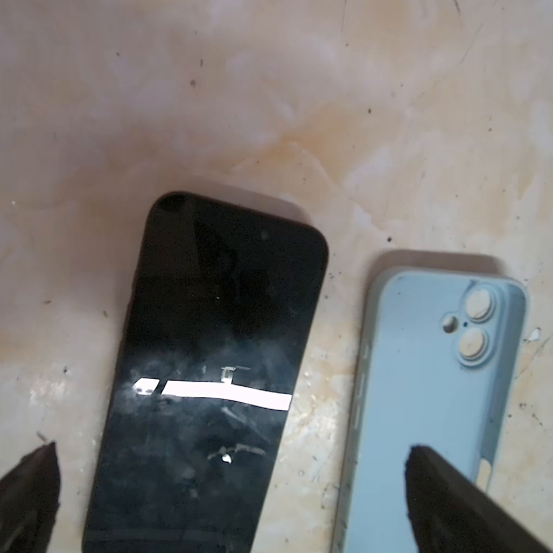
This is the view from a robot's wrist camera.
Sweeping sideways from the photo's centre, which direction gets you to the case seen at (429, 417) before you hit the edge, right or left? right
If the case seen at (429, 417) were shoved to the right across the picture, would it head toward the middle or the edge? the edge
